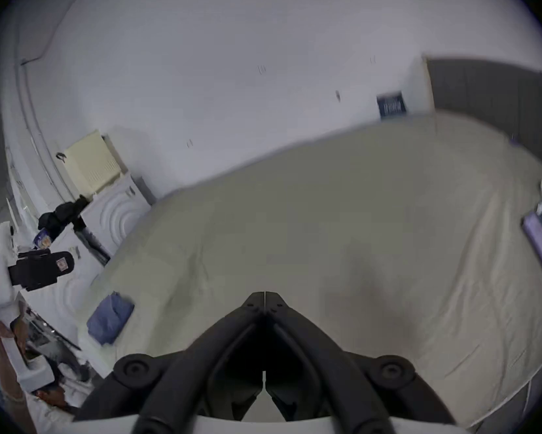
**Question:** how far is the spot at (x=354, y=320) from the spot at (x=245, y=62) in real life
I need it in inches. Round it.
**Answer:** 46 inches

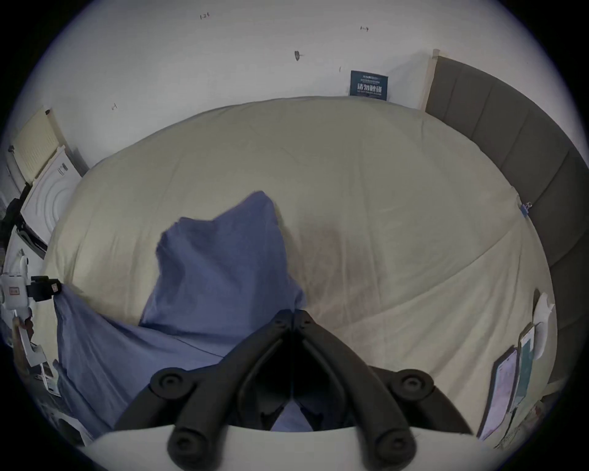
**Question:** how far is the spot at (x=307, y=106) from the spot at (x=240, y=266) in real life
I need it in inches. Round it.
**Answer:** 21 inches

